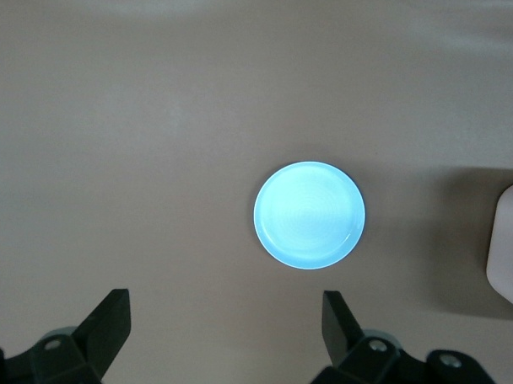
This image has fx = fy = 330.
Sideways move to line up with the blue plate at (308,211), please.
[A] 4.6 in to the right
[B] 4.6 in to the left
A
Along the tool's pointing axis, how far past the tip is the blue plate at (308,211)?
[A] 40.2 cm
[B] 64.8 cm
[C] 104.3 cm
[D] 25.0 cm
A
